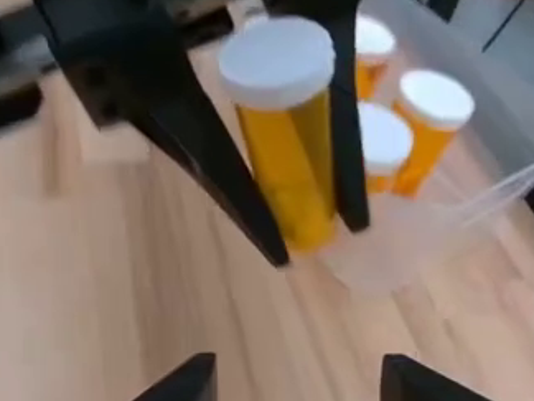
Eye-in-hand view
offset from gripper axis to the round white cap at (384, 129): right 0.06 m; up 0.03 m
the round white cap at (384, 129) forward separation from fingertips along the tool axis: 0.19 m
